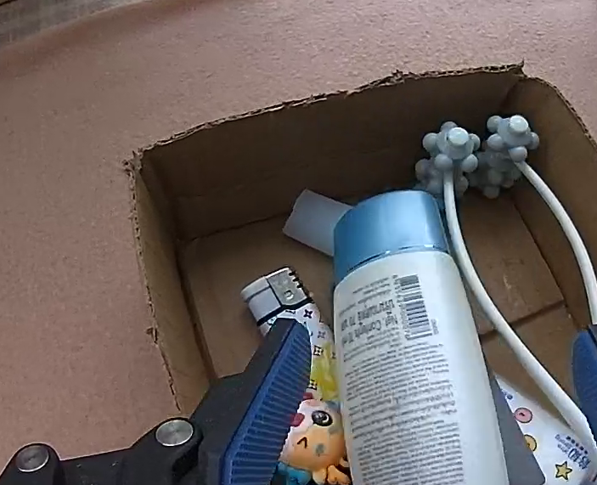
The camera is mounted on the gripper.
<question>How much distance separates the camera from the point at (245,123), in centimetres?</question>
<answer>17.5cm</answer>
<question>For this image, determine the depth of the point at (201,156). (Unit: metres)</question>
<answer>0.179m</answer>
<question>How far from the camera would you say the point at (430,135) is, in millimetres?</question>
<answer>194mm</answer>
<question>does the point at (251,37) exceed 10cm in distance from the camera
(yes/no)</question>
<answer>yes</answer>
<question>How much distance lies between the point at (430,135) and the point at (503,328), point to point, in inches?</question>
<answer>3.1in</answer>
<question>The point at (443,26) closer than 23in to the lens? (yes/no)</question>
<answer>yes</answer>
